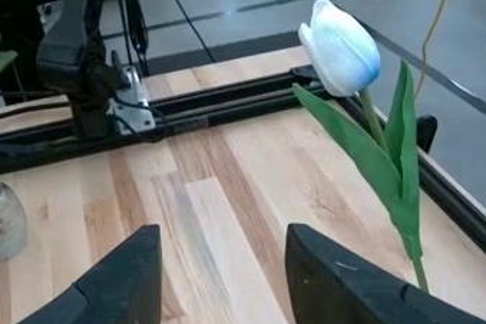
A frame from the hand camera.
Moving the bloom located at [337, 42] away from the photo's centre by pulling: which side is the puller on, left or right?
right
In an upside-down mirrored copy of this picture, flipped only top to bottom, which half holds the bloom: right or left?
right
